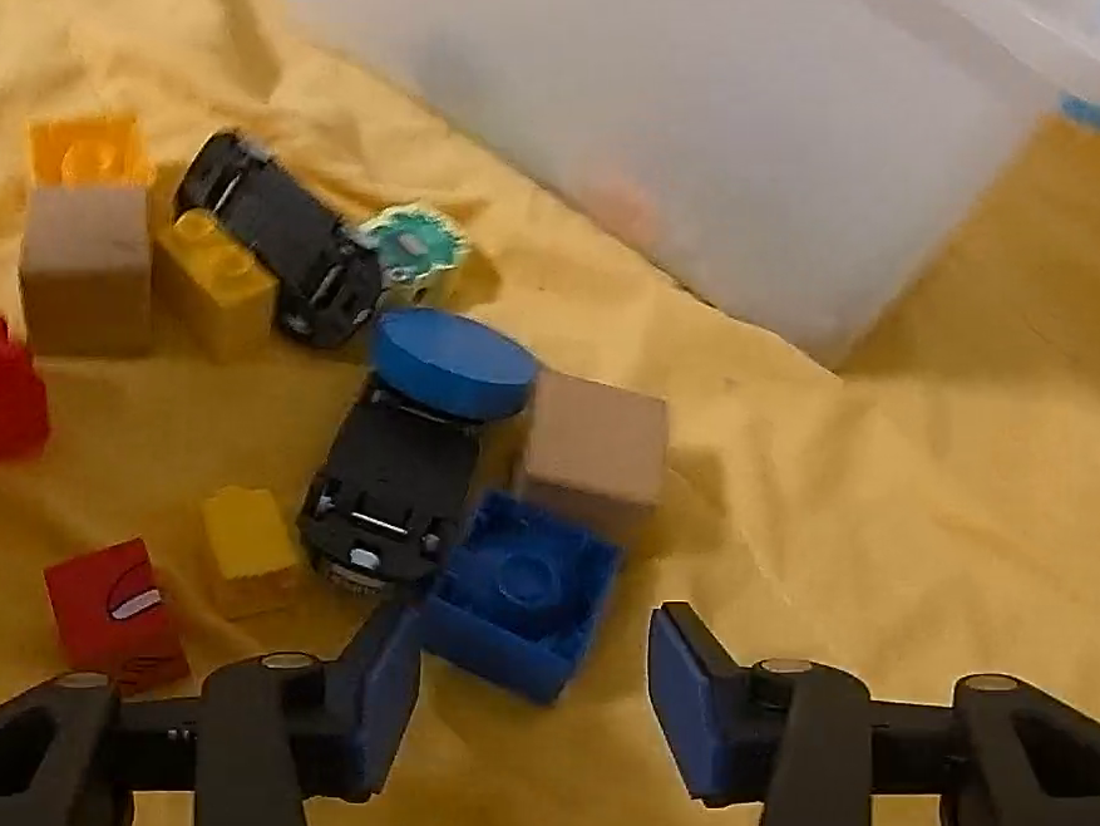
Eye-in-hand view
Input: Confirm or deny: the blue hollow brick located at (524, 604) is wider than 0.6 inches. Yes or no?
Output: Yes
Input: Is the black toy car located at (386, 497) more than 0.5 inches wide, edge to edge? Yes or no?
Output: Yes
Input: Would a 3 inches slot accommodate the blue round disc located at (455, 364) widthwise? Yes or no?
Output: Yes
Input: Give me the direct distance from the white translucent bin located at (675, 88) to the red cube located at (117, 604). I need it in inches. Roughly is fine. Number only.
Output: 7
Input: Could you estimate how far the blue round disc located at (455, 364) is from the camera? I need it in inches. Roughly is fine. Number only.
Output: 8
